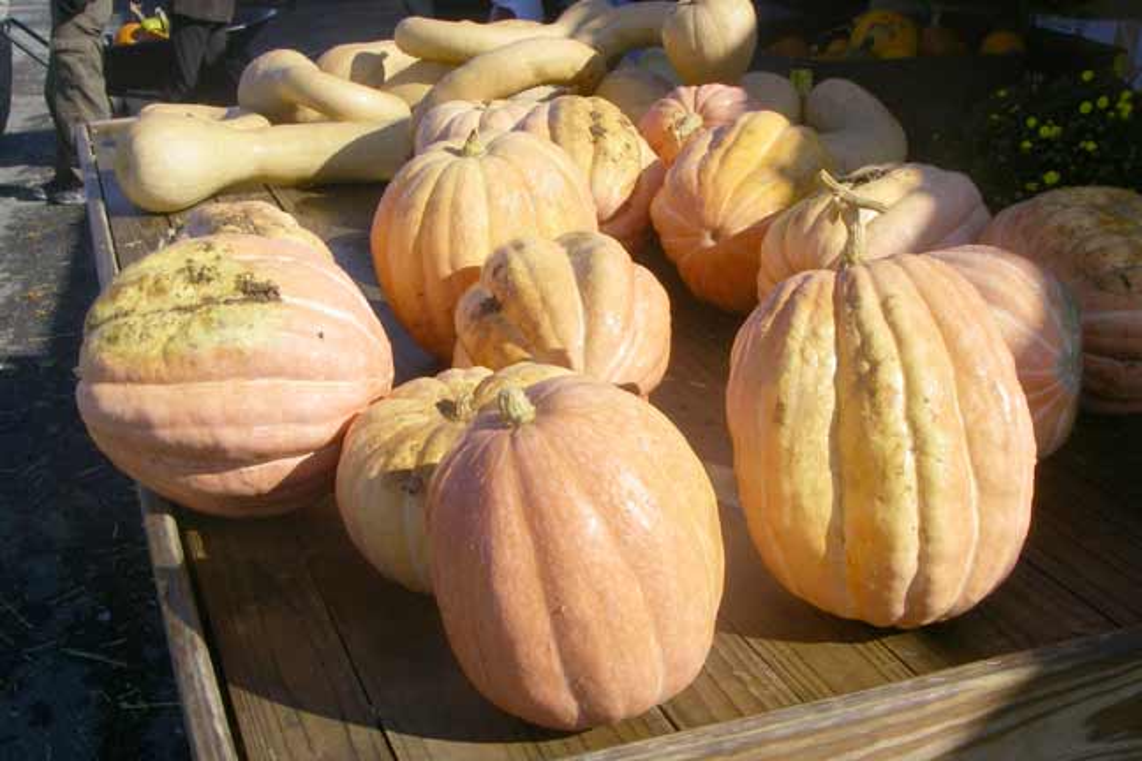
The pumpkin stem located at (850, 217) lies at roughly 1.6 metres from the camera.
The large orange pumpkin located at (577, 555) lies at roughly 1.4 metres from the camera.
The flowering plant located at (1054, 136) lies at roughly 2.7 metres from the camera.
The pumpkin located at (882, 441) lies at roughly 1.5 metres from the camera.
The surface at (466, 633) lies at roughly 1.4 metres from the camera.
